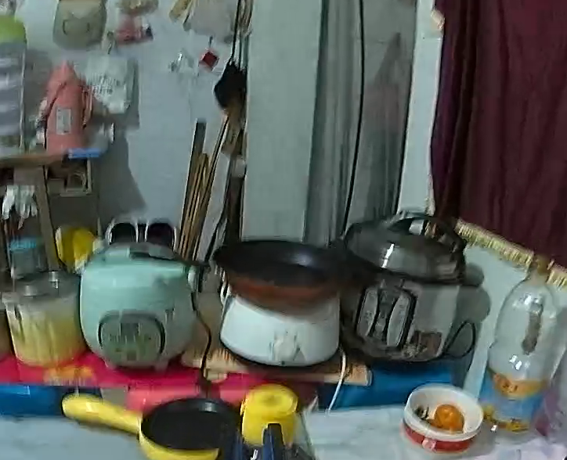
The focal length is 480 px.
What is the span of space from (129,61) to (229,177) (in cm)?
73.9

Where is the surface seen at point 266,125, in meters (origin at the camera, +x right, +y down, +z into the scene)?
(-0.071, -0.477, 2.155)

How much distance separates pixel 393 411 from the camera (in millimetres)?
746

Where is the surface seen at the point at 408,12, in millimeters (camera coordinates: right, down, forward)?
(623, -1108, 2185)

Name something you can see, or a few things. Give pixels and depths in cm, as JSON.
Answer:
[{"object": "small yellow pan", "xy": [187, 429], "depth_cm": 60.8}, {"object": "bowl", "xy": [442, 417], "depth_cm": 64.8}]

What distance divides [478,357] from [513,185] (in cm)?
35.8

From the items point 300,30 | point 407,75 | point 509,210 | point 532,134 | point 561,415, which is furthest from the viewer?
point 407,75

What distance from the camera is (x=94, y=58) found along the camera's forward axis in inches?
79.24

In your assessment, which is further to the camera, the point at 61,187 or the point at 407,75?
the point at 407,75

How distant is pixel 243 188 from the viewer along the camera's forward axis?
2.22m

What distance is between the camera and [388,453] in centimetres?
61.5

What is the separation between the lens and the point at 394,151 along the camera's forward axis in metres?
2.30

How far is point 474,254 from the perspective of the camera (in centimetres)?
99.2

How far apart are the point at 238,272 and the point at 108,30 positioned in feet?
5.71

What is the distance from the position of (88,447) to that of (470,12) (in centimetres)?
109.1

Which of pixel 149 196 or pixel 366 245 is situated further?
pixel 149 196

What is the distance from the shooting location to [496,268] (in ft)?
3.00

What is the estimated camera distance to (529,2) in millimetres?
756
